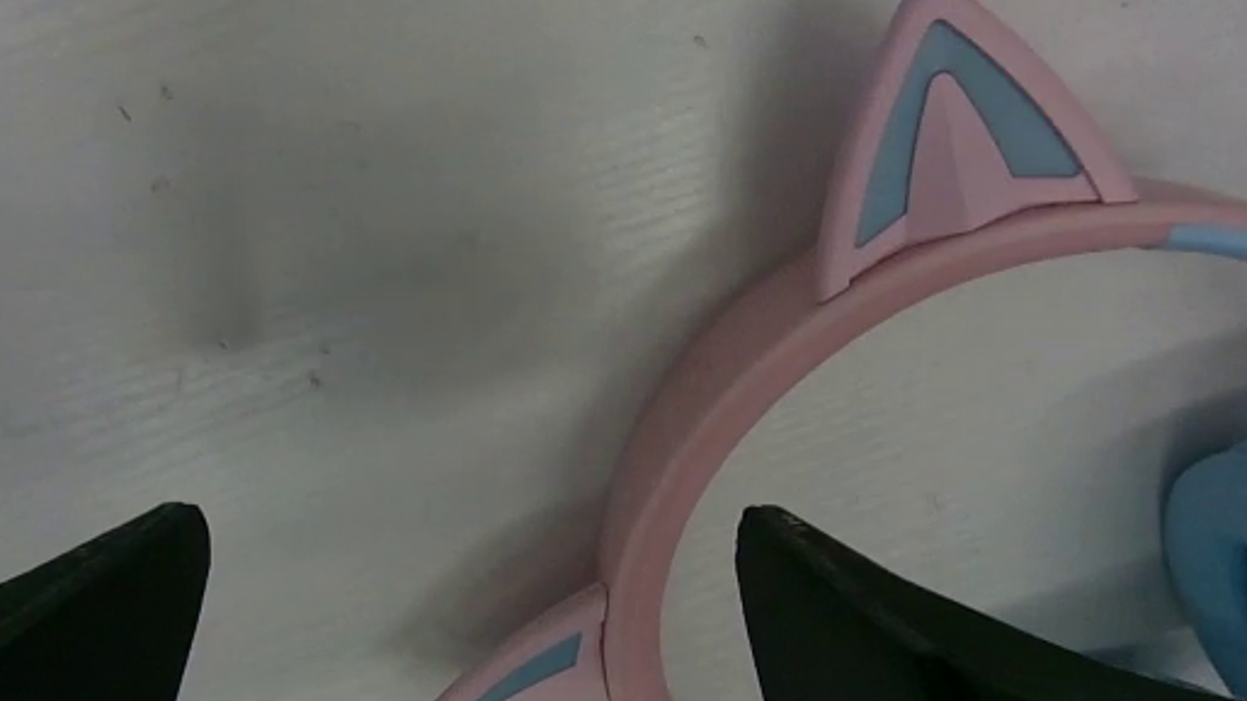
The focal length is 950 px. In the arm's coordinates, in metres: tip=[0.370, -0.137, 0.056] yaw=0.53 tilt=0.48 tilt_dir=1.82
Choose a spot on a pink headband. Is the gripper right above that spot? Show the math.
Pink headband: at (976, 171)
Spot straight below the gripper: (443, 398)
Offset right in the image ≈ 0.090 m
Offset up in the image ≈ 0.048 m
Image right, in the arm's axes = (cos(yaw), sin(yaw)) = (cos(0.53), sin(0.53)) = (0.863, 0.506)
Image up, in the arm's axes = (-sin(yaw), cos(yaw)) = (-0.506, 0.863)
Move = offset right × image right + offset up × image up = 0.090 × (0.863, 0.506) + 0.048 × (-0.506, 0.863) = (0.053, 0.087) m
New position = tip + move = (0.370, -0.137) + (0.053, 0.087) = (0.423, -0.050) m
Length of the move = √(0.053² + 0.087²) = 0.102 m
Lined up (within 0.02 m)? 0.102 ≥ 0.02, so no
